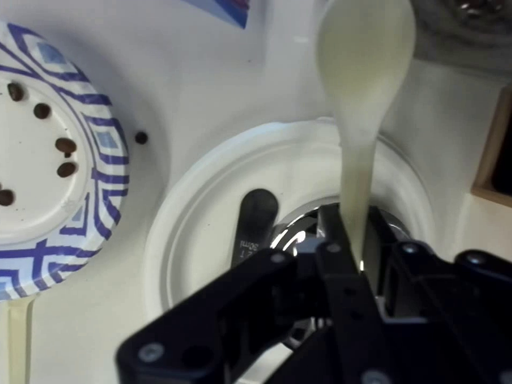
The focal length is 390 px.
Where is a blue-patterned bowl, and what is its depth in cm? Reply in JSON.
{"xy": [111, 159], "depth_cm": 21.3}
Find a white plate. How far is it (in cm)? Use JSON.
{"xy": [173, 256], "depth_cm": 25.8}
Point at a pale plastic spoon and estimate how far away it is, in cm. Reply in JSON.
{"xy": [365, 50], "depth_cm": 16.8}
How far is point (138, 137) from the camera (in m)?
0.25
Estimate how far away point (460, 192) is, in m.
0.33
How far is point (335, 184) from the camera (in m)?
0.29
